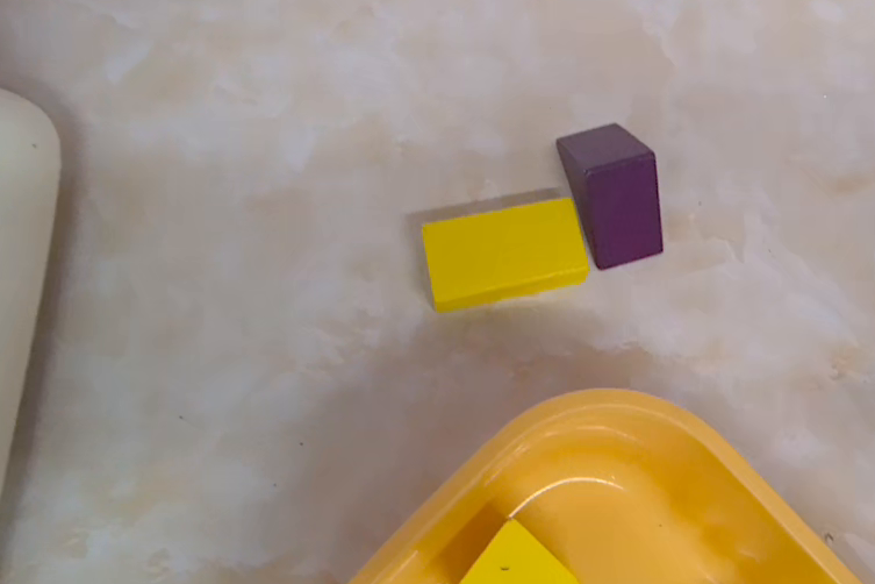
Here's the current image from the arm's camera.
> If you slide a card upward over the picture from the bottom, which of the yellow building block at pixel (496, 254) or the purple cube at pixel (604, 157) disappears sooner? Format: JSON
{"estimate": "the yellow building block"}
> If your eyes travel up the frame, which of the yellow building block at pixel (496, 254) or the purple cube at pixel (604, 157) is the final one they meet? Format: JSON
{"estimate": "the purple cube"}
